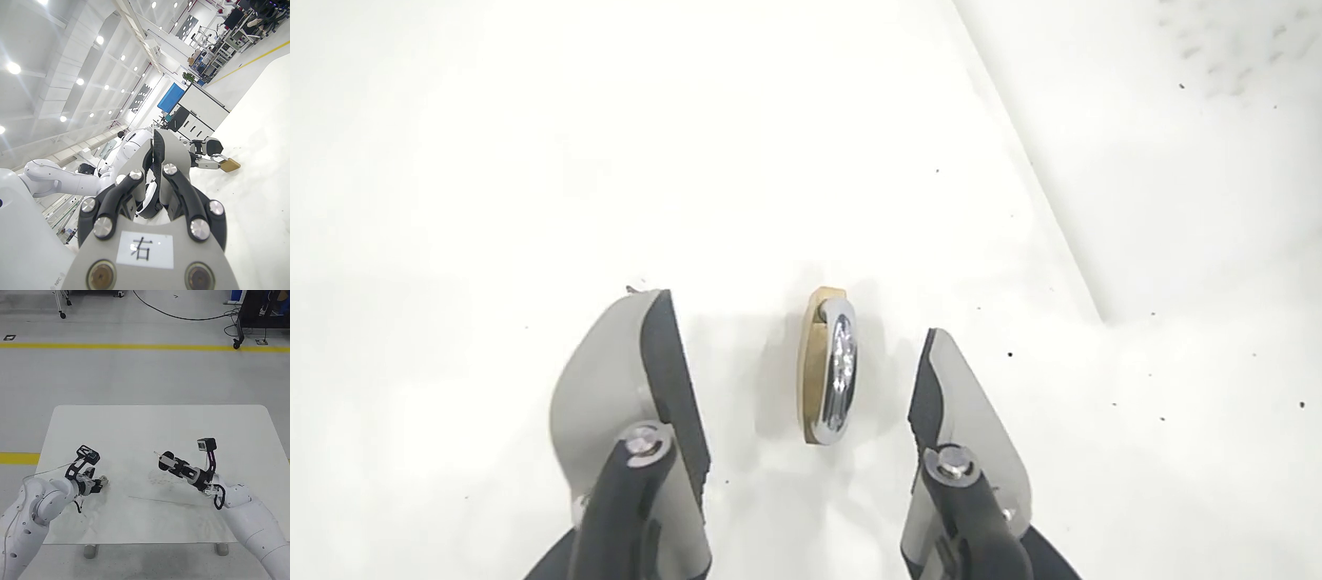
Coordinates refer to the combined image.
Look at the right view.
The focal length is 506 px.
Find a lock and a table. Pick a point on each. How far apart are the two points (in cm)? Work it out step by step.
Lock: at (828, 379), depth ≈ 14.1 cm
Table: at (475, 105), depth ≈ 16.6 cm
Offset in the image plane ≈ 15.0 cm
Depth offset = 16.6 - 14.1 = 2.5 cm
Straight-line distance = √(offset in the image plane² + depth offset²) = √(15.0² + 2.5²) = 15.2 cm
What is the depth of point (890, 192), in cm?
17.7
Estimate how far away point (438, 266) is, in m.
0.166
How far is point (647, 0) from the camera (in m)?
0.169
